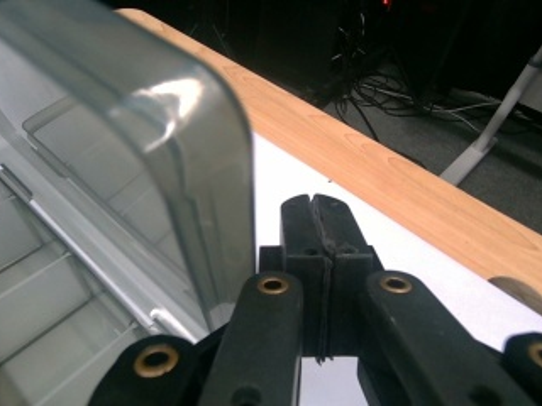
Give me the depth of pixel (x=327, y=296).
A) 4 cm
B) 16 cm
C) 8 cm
C)
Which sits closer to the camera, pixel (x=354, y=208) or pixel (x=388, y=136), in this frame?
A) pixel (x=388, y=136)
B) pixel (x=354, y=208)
B)
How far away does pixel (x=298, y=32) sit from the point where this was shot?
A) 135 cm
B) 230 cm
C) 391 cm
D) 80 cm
A)
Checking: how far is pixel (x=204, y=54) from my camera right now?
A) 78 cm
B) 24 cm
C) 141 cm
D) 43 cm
D)
